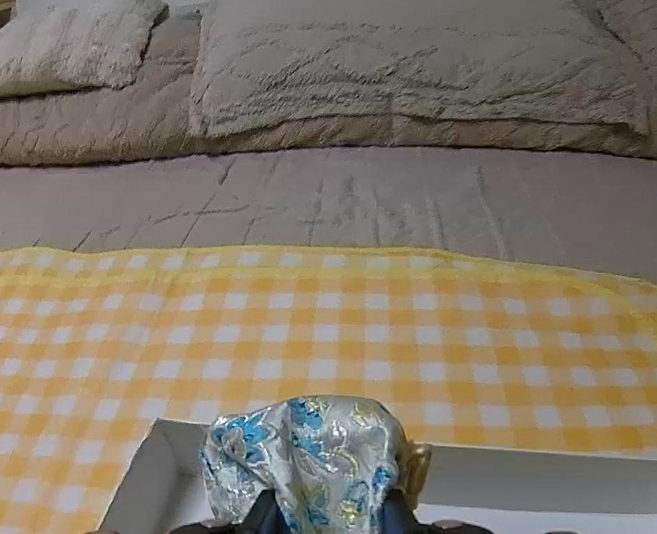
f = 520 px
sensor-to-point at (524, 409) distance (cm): 33
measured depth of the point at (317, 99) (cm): 72
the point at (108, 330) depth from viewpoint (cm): 41
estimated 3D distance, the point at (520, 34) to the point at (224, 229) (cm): 57
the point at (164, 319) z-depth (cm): 42
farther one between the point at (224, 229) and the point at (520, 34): point at (520, 34)
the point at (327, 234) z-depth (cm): 52
